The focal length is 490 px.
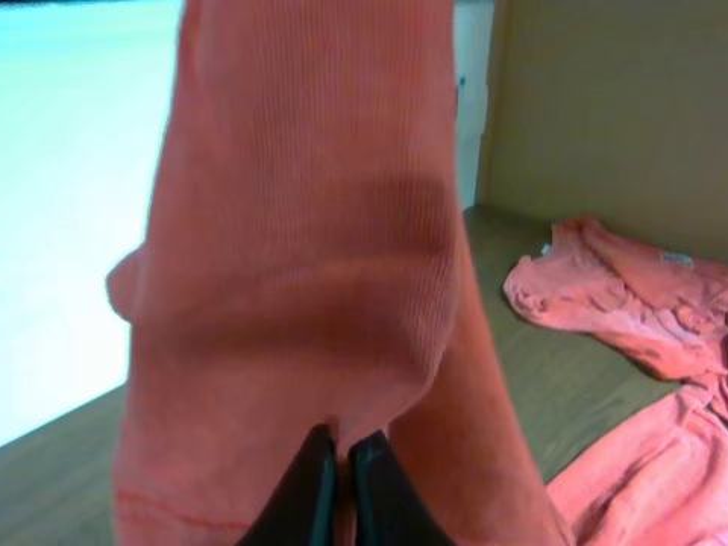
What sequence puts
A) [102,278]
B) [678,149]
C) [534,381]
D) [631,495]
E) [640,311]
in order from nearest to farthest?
[631,495] → [102,278] → [534,381] → [640,311] → [678,149]

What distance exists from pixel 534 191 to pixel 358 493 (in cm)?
94.8

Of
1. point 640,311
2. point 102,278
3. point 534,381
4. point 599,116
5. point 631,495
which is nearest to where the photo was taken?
point 631,495

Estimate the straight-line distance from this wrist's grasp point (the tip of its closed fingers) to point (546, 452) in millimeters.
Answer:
443

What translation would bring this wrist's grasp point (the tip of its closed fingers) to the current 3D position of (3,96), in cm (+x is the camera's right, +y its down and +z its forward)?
(-29.2, -17.9, 29.6)

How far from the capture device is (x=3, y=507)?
431 mm

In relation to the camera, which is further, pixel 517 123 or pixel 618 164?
pixel 517 123

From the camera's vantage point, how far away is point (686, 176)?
755mm

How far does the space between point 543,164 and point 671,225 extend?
23.2 centimetres

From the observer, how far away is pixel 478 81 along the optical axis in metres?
0.870

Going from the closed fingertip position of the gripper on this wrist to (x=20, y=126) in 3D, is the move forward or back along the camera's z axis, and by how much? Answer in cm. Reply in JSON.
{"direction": "forward", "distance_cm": 31.1}

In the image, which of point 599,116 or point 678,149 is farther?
point 599,116

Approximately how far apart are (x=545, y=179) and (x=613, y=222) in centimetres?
14.1

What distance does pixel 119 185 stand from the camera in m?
0.484

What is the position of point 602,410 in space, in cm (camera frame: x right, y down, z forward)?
(25.1, 14.5, 52.3)

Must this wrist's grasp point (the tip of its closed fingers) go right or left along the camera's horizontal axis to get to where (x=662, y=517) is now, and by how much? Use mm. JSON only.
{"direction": "right", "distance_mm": 250}

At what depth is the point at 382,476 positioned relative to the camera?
0.232 ft

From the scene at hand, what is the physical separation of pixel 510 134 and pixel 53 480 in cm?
87.2

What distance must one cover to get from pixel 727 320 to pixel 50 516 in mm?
786

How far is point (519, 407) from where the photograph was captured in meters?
0.529

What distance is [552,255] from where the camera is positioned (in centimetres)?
81.5

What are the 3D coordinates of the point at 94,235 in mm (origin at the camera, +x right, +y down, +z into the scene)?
(-270, -37, 483)

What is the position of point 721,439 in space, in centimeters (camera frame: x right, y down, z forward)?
(34.5, 16.1, 48.1)

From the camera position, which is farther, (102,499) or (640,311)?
(640,311)

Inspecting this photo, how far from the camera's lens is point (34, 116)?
1.348ft

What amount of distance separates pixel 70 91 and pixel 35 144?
0.183 ft

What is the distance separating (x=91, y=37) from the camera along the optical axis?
0.424 metres
